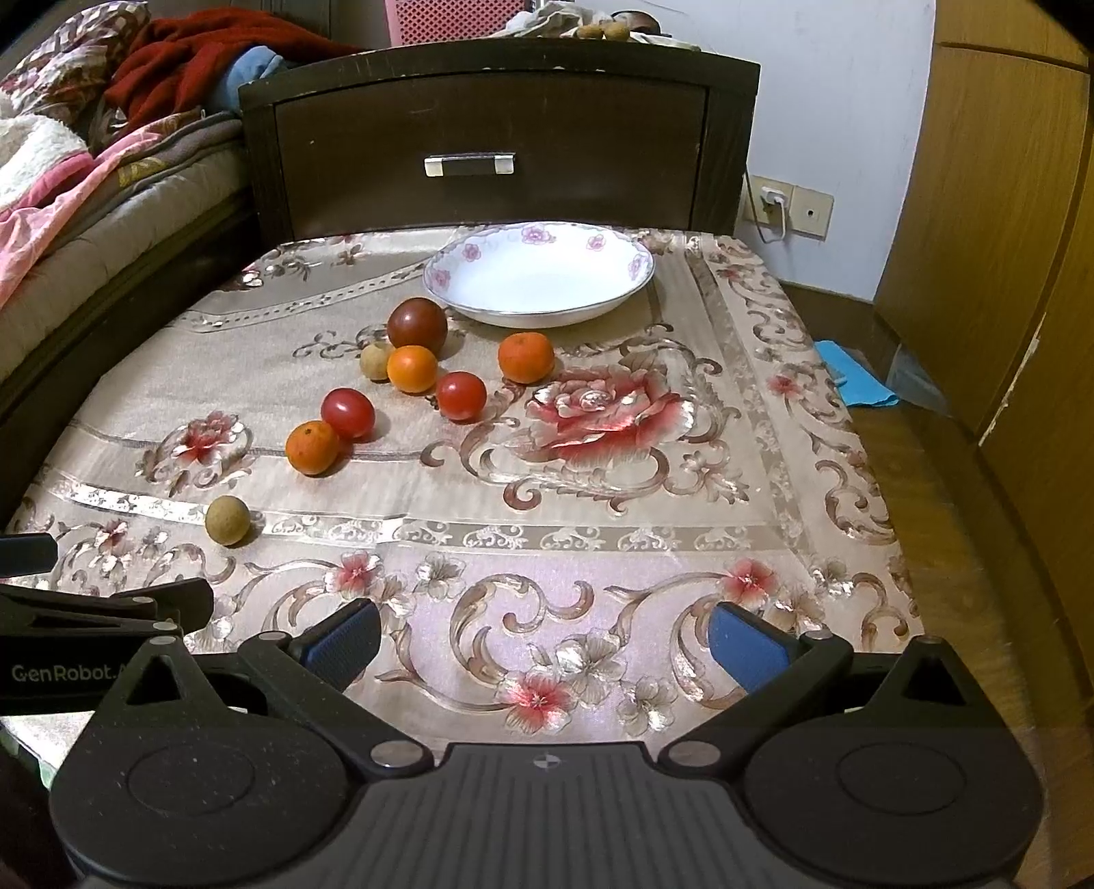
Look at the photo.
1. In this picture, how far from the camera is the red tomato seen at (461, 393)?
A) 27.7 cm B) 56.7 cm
A) 27.7 cm
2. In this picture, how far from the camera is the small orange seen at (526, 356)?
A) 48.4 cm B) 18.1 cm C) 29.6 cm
C) 29.6 cm
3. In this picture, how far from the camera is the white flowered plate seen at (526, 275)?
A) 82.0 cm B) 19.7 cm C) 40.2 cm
C) 40.2 cm
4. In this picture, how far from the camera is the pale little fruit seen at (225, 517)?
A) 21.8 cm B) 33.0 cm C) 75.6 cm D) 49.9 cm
A) 21.8 cm
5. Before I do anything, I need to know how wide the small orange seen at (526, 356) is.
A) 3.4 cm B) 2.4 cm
A) 3.4 cm
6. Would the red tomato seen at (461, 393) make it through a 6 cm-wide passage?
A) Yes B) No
A) Yes
